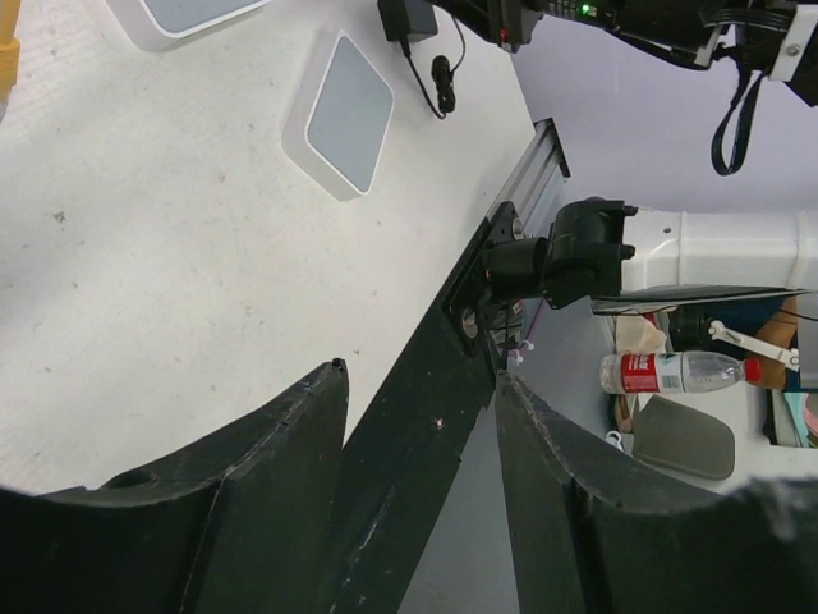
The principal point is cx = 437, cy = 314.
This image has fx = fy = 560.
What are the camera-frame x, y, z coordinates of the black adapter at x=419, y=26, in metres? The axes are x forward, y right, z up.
(0.473, -0.016, 0.247)
